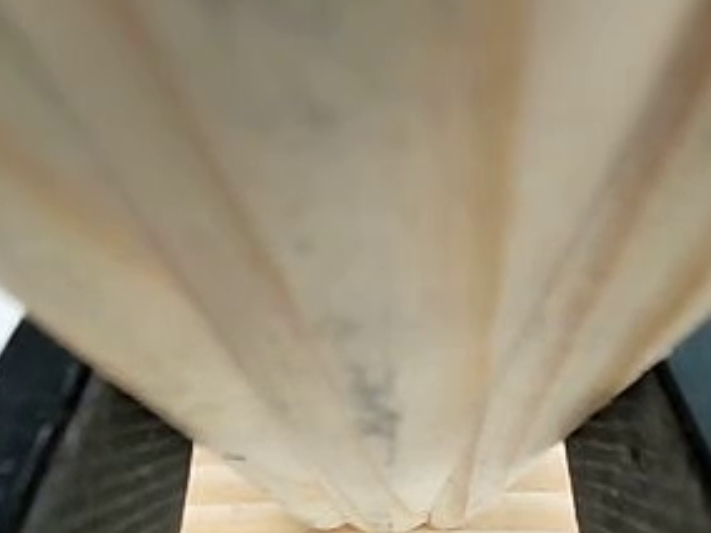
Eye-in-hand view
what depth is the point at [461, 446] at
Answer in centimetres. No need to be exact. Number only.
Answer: 7
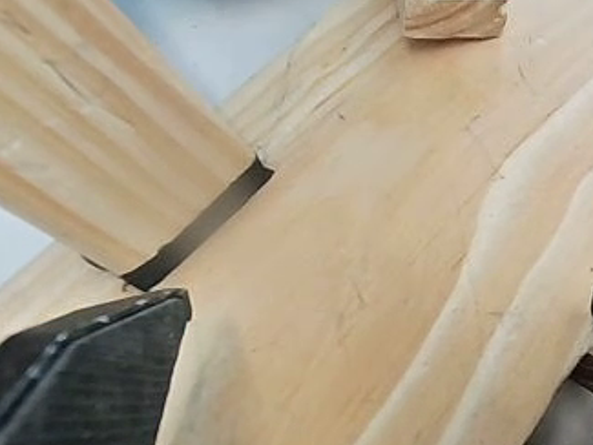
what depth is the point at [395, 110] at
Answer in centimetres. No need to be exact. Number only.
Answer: 14
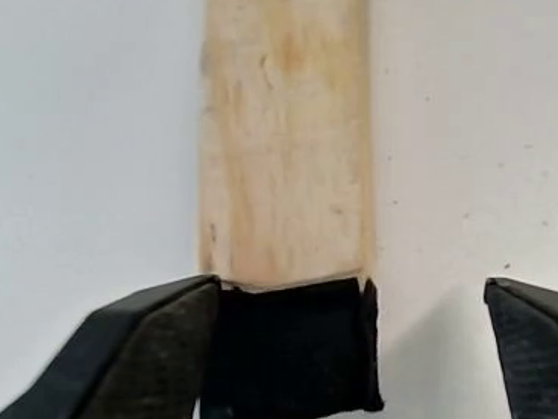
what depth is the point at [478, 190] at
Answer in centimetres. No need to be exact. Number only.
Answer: 11
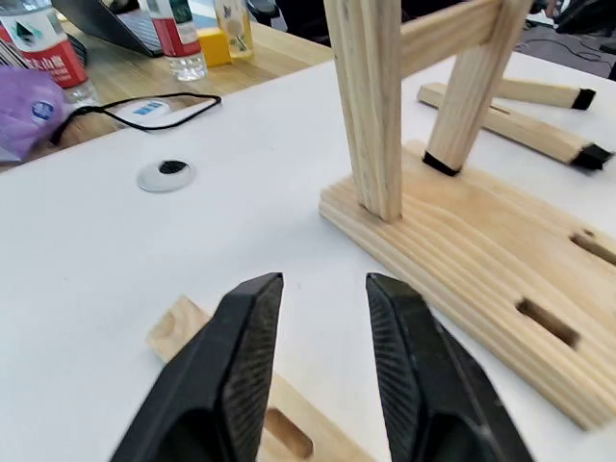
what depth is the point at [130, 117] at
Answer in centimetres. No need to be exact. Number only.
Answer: 41
